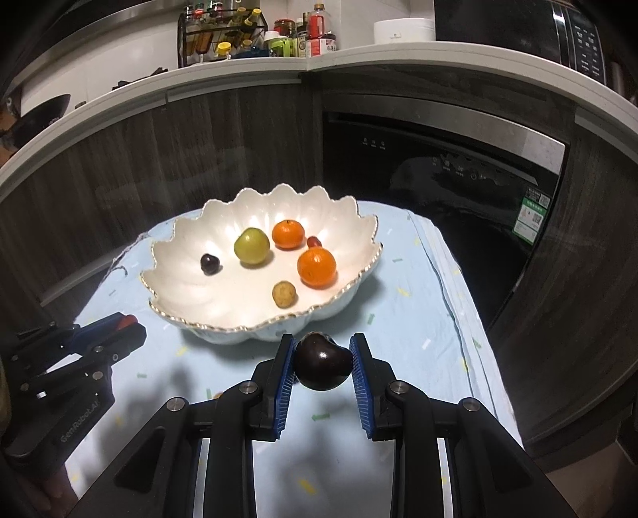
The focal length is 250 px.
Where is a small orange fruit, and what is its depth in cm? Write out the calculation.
Pixel: (315, 265)
Edge pixels: (316, 246), (316, 287)
Size in the image = 287 - 246 = 41 px
Real size ≈ 4.5 cm
Distance = focal length * real size / size in the image = 250 * 4.5 / 41 = 27.4 cm
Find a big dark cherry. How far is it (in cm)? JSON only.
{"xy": [322, 365], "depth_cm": 10.1}
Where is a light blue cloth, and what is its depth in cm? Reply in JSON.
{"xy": [415, 312], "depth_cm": 25.6}
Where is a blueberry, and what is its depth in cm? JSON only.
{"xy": [209, 263], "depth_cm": 30.3}
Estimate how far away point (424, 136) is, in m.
0.380
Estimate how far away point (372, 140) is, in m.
0.485
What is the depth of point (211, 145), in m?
0.501
